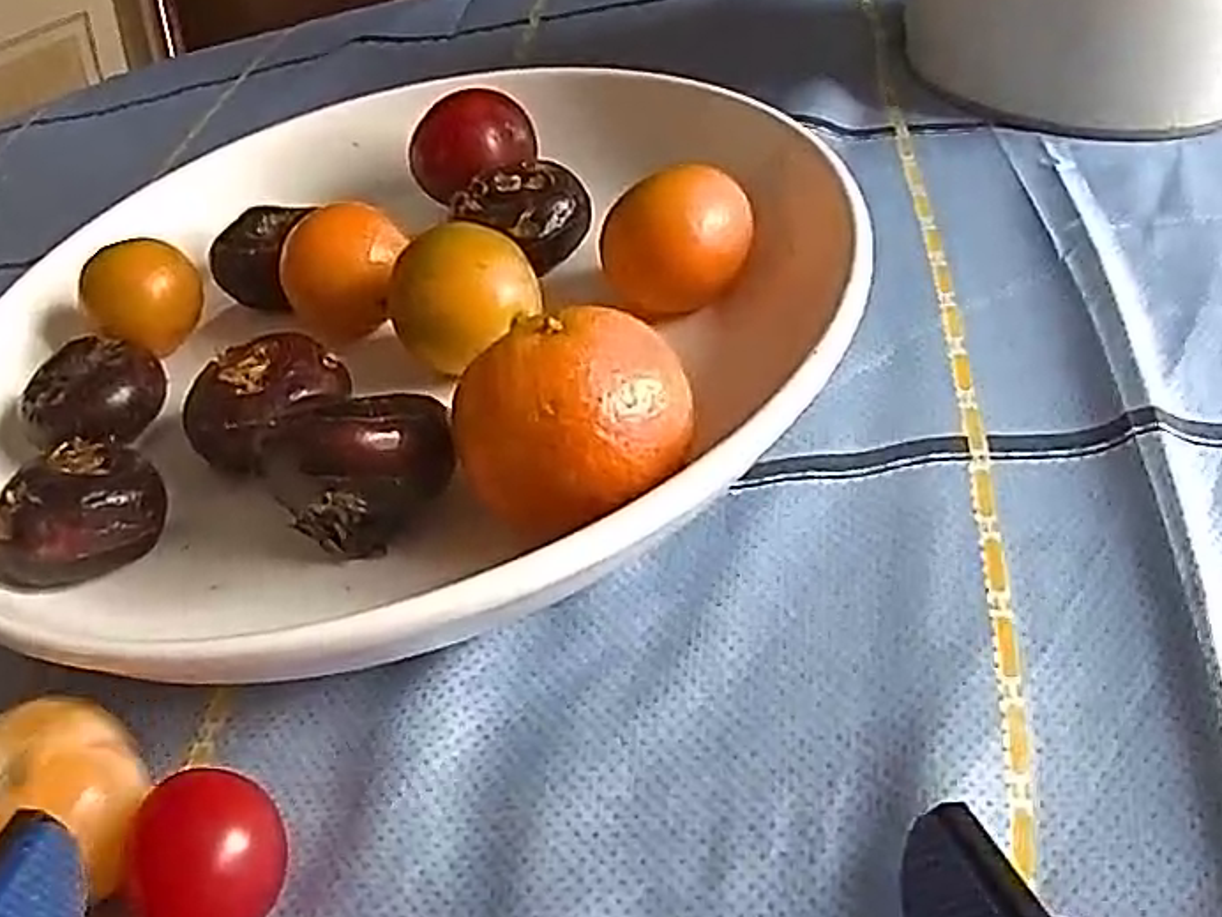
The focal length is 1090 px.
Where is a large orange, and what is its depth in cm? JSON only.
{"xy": [574, 414], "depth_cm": 19.6}
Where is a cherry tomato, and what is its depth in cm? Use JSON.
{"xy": [209, 856], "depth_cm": 16.9}
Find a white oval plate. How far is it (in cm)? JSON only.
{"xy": [67, 591], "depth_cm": 23.6}
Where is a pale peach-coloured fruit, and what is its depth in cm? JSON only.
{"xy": [41, 776], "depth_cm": 17.9}
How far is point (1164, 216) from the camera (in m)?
0.267
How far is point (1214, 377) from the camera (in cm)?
21.7
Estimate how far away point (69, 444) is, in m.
0.254
